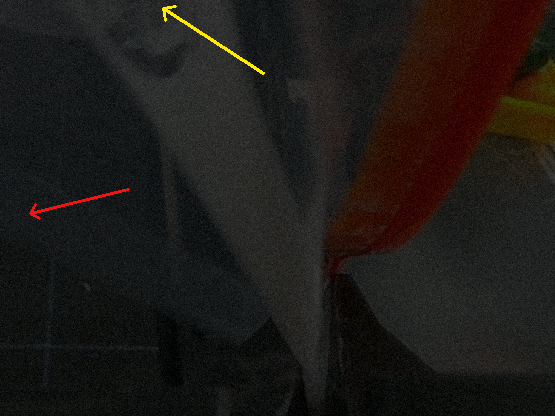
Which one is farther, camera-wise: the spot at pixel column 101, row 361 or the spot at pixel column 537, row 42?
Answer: spot at pixel column 537, row 42
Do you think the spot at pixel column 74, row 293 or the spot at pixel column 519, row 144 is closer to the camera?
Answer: spot at pixel column 74, row 293
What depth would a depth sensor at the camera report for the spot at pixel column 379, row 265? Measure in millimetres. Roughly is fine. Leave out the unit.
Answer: 572
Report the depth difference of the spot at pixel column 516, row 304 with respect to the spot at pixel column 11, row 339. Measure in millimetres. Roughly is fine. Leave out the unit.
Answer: 189
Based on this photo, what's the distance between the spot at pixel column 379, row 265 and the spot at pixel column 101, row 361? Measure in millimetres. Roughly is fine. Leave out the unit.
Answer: 261
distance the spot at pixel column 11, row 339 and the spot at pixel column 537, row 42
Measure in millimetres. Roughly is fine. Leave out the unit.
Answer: 685
